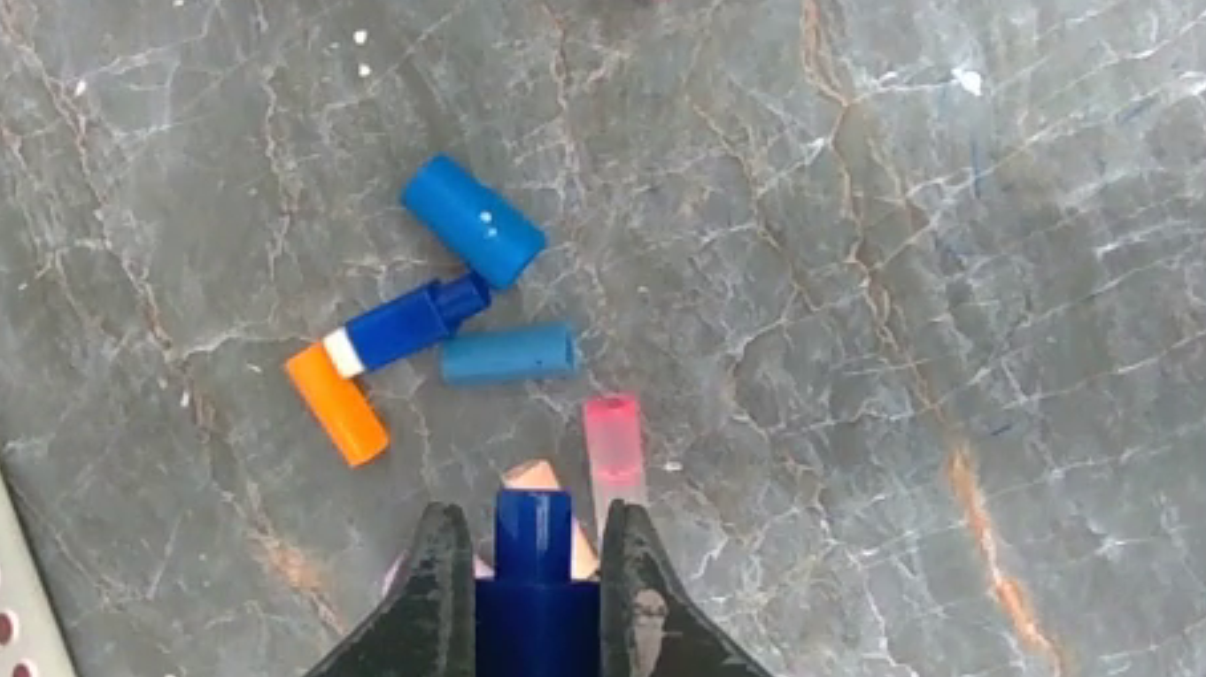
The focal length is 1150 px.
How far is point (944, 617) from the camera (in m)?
0.270
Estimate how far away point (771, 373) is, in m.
0.261
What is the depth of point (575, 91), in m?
0.252
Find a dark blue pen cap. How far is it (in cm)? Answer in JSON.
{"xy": [484, 232], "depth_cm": 25.1}
